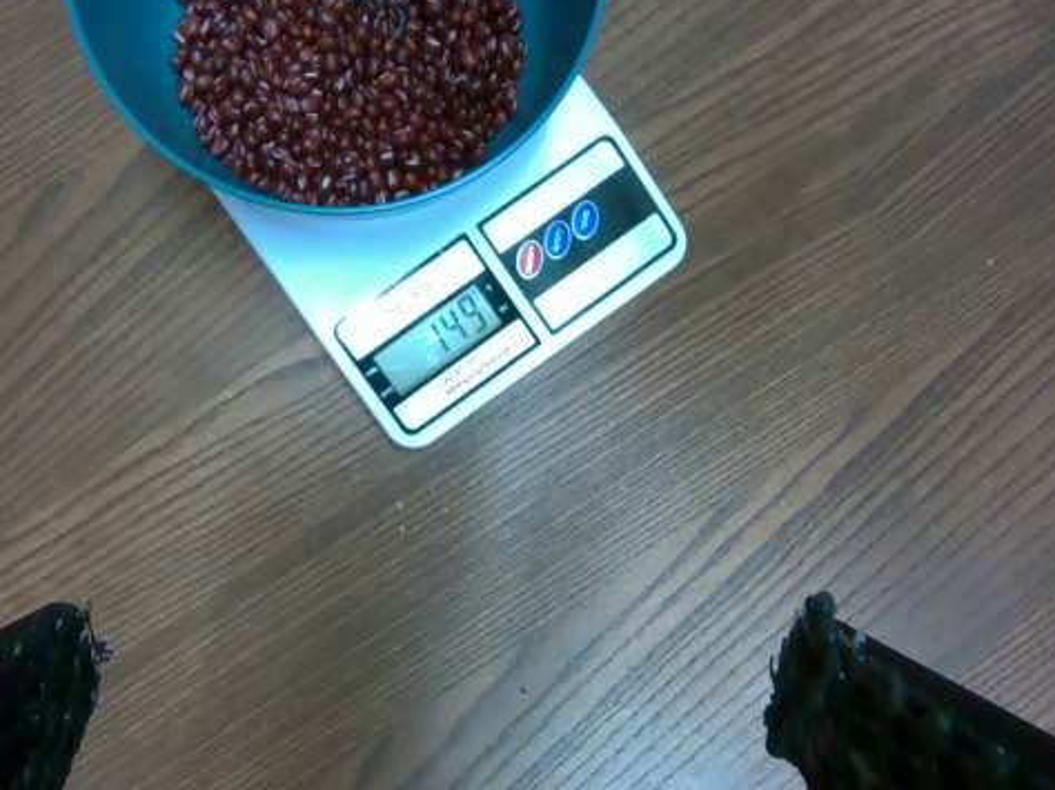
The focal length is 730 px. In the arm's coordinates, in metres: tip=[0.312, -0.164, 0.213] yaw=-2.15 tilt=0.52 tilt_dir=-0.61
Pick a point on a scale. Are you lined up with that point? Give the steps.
Scale: at (479, 290)
Spot straight below the gripper: (435, 500)
Offset right in the picture ≈ 0.017 m
Offset up in the picture ≈ 0.089 m
Picture right, in the arm's axes = (cos(yaw), sin(yaw)) = (cos(-2.15), sin(-2.15)) = (-0.547, -0.837)
Picture up, in the arm's axes = (-sin(yaw), cos(yaw)) = (0.837, -0.547)
Move = offset right * picture right + offset up * picture up = 0.017 * (-0.547, -0.837) + 0.089 * (0.837, -0.547) = (0.065, -0.063) m
Target = tip + move = (0.312, -0.164) + (0.065, -0.063) = (0.377, -0.227) m
Length of the move = sqrt(0.065^2 + (-0.063)^2) = 0.091 m
Lined up (within 0.02 m)? 0.091 >= 0.02, so no
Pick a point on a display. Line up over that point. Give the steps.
Display: at (450, 330)
Spot straight below the gripper: (435, 500)
Offset right in the picture ≈ 0.005 m
Offset up in the picture ≈ 0.073 m
Picture right, in the arm's axes = (cos(yaw), sin(yaw)) = (cos(-2.15), sin(-2.15)) = (-0.547, -0.837)
Picture up, in the arm's axes = (-sin(yaw), cos(yaw)) = (0.837, -0.547)
Move = offset right * picture right + offset up * picture up = 0.005 * (-0.547, -0.837) + 0.073 * (0.837, -0.547) = (0.058, -0.044) m
Target = tip + move = (0.312, -0.164) + (0.058, -0.044) = (0.370, -0.208) m
Length of the move = sqrt(0.058^2 + (-0.044)^2) = 0.073 m
Lined up before moving (within 0.02 m)? 0.073 >= 0.02, so no
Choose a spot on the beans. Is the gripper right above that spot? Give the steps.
Beans: at (346, 90)
Spot straight below the gripper: (435, 500)
Offset right in the picture ≈ -0.035 m
Offset up in the picture ≈ 0.154 m
Picture right, in the arm's axes = (cos(yaw), sin(yaw)) = (cos(-2.15), sin(-2.15)) = (-0.547, -0.837)
Picture up, in the arm's axes = (-sin(yaw), cos(yaw)) = (0.837, -0.547)
Move = offset right * picture right + offset up * picture up = -0.035 * (-0.547, -0.837) + 0.154 * (0.837, -0.547) = (0.148, -0.055) m
Target = tip + move = (0.312, -0.164) + (0.148, -0.055) = (0.460, -0.219) m
Length of the move = sqrt(0.148^2 + (-0.055)^2) = 0.158 m
Lined up (within 0.02 m)? 0.158 >= 0.02, so no
